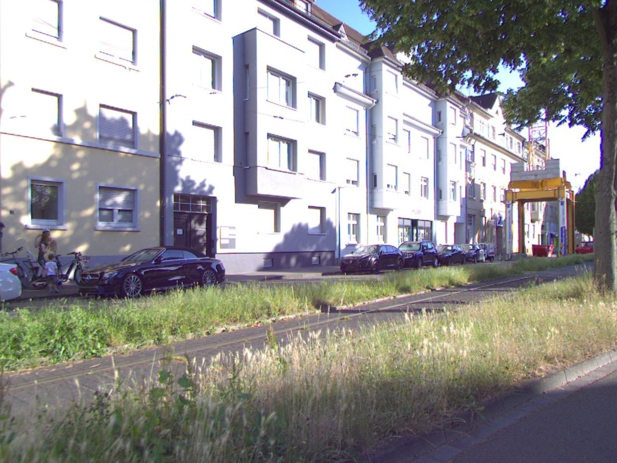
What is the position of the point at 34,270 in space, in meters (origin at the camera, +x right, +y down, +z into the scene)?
(-8.21, 1.11, 14.06)

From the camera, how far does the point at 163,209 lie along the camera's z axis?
64.4 feet

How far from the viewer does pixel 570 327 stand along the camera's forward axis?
292 inches

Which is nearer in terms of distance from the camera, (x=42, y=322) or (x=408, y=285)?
(x=42, y=322)

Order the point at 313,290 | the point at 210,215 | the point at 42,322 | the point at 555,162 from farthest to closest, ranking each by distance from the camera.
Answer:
the point at 555,162 → the point at 210,215 → the point at 313,290 → the point at 42,322

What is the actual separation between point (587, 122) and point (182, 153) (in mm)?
16026

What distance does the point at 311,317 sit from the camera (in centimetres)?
1007

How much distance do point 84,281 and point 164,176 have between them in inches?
292

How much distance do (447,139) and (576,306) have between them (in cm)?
3492

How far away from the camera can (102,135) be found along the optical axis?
57.7ft

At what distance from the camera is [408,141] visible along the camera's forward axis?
127 ft

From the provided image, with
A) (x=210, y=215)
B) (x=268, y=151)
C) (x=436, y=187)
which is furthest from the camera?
(x=436, y=187)

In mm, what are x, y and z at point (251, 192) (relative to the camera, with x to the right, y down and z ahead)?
(-2740, -1799, 23246)

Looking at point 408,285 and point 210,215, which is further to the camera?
point 210,215

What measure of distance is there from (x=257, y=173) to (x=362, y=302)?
39.3 ft

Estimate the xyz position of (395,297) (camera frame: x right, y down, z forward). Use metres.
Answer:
(2.34, 1.72, 13.60)

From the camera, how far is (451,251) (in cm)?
3348

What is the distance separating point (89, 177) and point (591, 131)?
752 inches

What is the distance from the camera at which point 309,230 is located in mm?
27959

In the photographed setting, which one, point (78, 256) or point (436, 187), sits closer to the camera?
point (78, 256)

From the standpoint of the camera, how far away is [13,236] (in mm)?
14801

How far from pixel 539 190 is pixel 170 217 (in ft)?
131

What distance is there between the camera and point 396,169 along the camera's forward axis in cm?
3510
